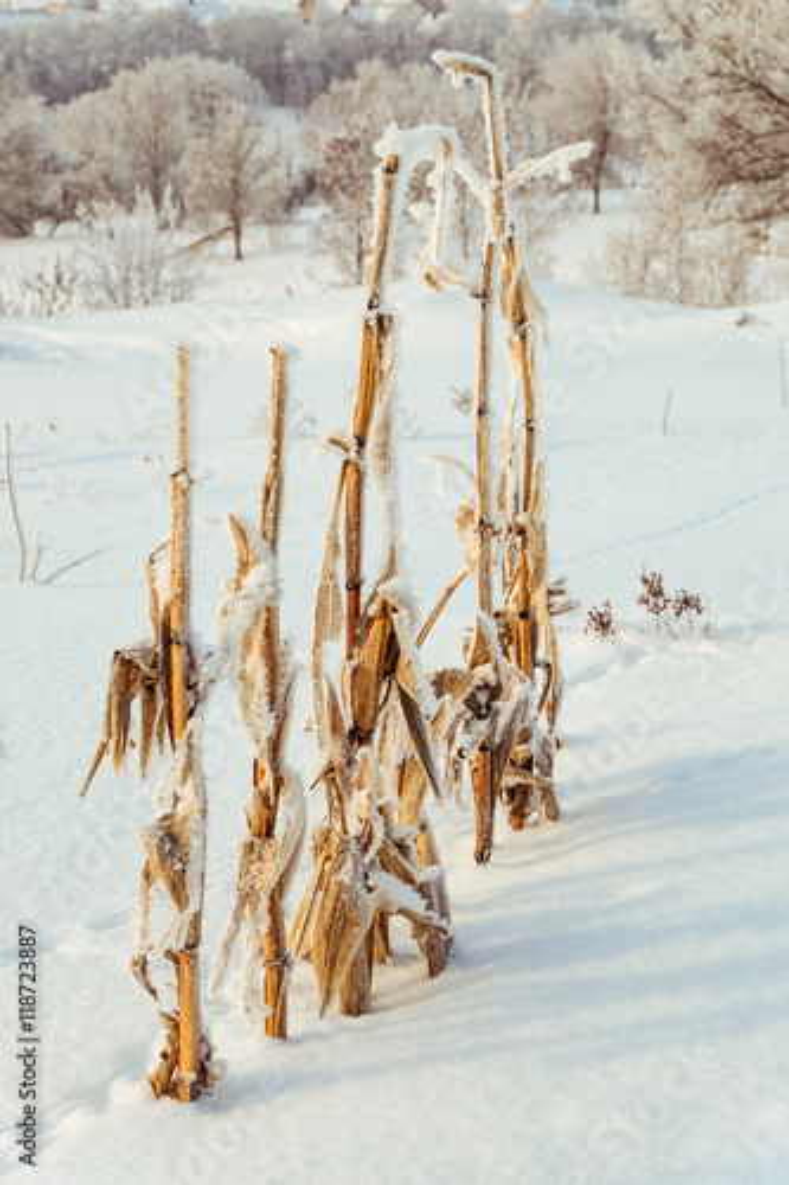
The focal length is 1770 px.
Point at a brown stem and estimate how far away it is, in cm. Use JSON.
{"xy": [178, 731], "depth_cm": 228.2}
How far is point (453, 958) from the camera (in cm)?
266.4
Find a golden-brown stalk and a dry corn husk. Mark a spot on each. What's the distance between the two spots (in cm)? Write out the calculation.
Golden-brown stalk: pixel (354, 520), depth ≈ 237.7 cm
Dry corn husk: pixel (140, 686), depth ≈ 229.8 cm
Gap across the image ≈ 35.1 cm
Depth gap = 237.7 - 229.8 = 7.9 cm
Distance = √(gap across the image² + depth gap²) = √(35.1² + 7.9²) = 36.0 cm
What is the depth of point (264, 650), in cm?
230.7
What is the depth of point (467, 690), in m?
2.703
